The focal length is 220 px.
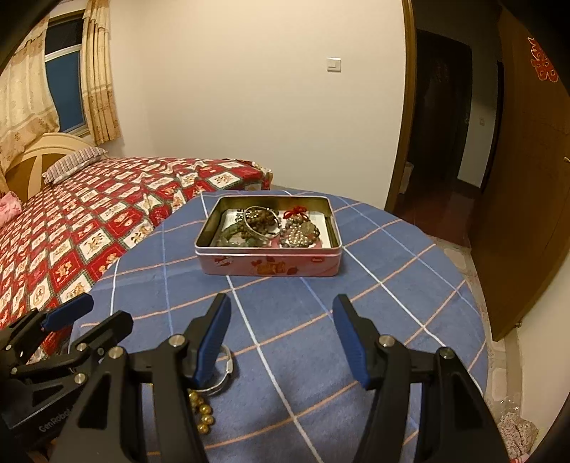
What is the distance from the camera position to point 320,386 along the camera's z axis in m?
0.177

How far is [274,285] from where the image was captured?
0.286m

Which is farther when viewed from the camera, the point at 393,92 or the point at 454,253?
the point at 454,253

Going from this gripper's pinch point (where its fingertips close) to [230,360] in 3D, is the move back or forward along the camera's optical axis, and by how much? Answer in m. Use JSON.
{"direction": "forward", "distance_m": 0.060}

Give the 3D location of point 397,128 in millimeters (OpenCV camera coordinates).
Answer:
(724, -697, 1051)

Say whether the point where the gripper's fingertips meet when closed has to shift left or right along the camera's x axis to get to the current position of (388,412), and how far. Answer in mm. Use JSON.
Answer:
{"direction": "right", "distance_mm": 30}

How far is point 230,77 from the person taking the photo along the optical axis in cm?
126.4

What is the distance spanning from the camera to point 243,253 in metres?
0.278

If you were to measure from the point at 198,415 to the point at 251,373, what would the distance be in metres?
0.072

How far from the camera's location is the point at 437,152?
207.5 cm

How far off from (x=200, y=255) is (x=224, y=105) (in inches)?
63.84

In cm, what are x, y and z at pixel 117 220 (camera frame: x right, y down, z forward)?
(-38.5, -5.4, 41.7)

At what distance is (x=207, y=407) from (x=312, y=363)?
0.115 meters

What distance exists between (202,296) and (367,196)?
141.5 cm

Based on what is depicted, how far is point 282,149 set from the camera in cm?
148.2

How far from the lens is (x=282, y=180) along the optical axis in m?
1.638

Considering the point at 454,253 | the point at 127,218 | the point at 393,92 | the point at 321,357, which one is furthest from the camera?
the point at 454,253

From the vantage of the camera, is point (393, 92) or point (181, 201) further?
point (393, 92)

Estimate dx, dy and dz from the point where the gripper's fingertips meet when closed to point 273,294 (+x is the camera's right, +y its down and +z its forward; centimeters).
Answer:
(-0.7, 2.9, 14.5)

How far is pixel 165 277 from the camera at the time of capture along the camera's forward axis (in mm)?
292

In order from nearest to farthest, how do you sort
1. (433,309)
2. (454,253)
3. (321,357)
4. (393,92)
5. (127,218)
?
(321,357), (433,309), (127,218), (393,92), (454,253)

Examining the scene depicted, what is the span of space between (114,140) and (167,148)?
2.062 feet

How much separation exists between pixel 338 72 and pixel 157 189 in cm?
122.9

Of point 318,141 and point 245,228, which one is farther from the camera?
point 318,141

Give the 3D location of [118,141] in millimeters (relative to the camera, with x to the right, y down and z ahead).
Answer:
(-1681, -1068, 1648)

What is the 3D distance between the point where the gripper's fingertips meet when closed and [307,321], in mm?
128

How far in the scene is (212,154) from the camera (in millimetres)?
1764
